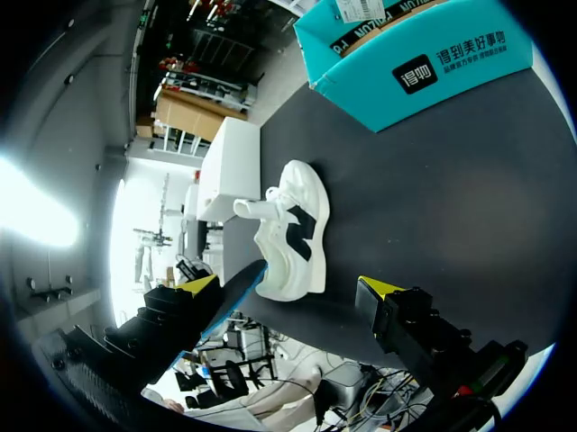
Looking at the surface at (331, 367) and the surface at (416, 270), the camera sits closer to the surface at (416, 270).
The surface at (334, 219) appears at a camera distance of 35.7 cm.
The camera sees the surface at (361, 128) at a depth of 32.2 cm.
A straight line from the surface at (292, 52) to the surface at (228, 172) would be 289.5 cm long.
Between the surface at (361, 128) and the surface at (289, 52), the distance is 311.3 cm.
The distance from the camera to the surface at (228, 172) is 55.3 cm.
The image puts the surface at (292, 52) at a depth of 220.3 cm.
